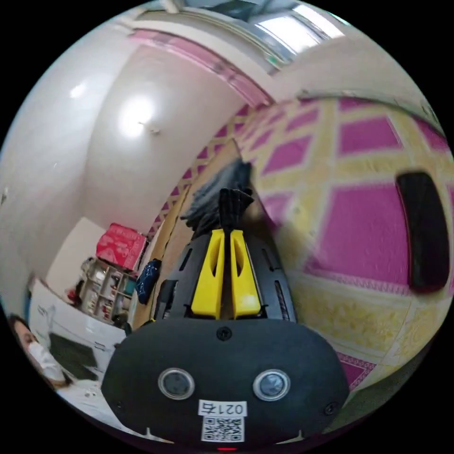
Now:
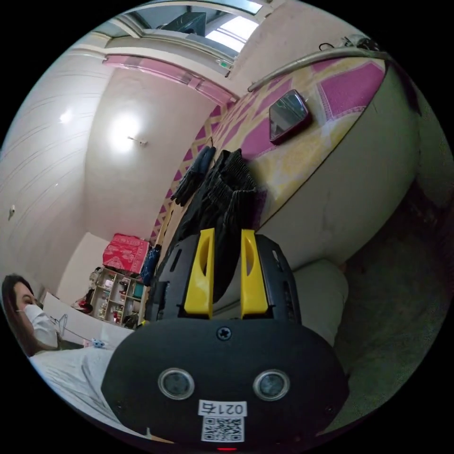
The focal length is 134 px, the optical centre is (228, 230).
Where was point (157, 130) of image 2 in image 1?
[173, 119]
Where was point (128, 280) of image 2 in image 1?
[120, 275]
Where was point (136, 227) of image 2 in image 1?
[135, 220]
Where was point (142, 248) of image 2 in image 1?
[138, 242]
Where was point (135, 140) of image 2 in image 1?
[146, 127]
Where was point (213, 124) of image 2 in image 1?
[237, 123]
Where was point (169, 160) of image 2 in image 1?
[181, 154]
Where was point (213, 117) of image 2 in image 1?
[239, 117]
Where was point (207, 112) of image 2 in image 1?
[234, 110]
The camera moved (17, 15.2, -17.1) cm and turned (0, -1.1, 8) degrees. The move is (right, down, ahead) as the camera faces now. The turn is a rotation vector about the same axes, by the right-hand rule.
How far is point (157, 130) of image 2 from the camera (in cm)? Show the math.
In image 1: (173, 119)
Lens distortion: too large to triangulate
Depth ≈ 161.1 cm
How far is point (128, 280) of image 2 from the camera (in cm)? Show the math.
In image 1: (120, 275)
Lens distortion: too large to triangulate
Depth ≈ 272.3 cm
